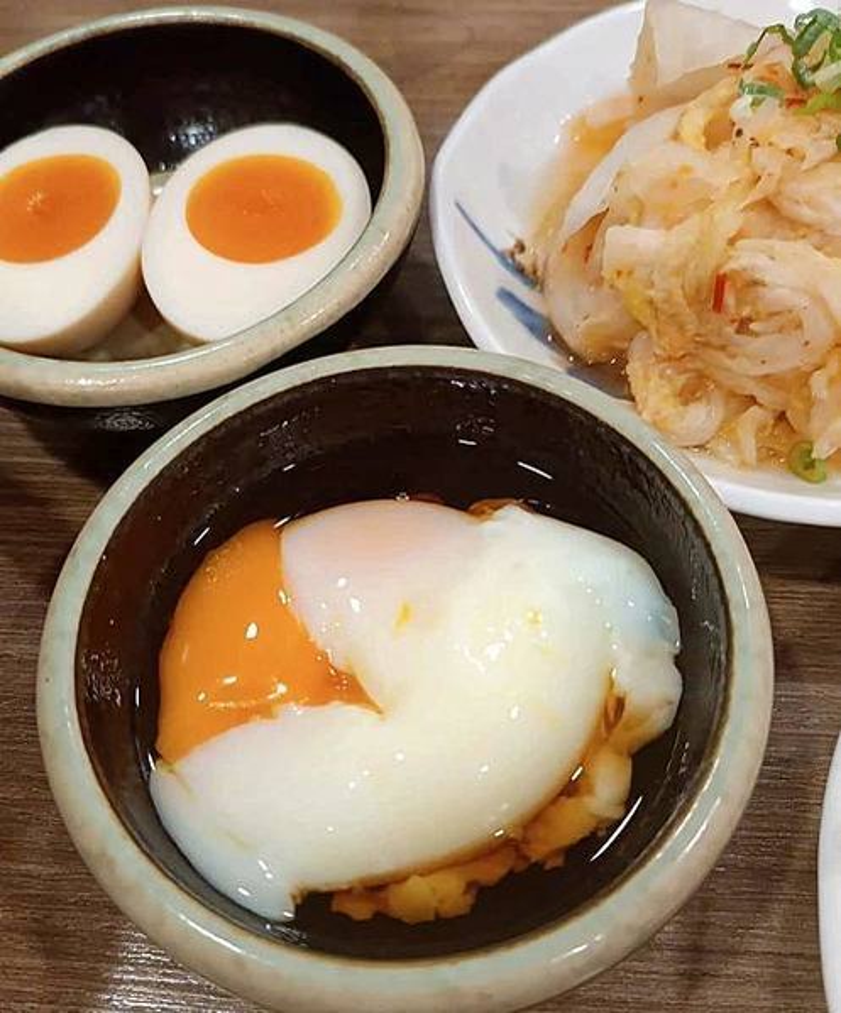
Q: How wide is the egg yolk at <239, 648>, so I know how far to open the claw?
A: 3.5 cm
Q: Where along the depth axis is the egg yolk at <239, 648>, counting from the camera?
A: 27.8 cm
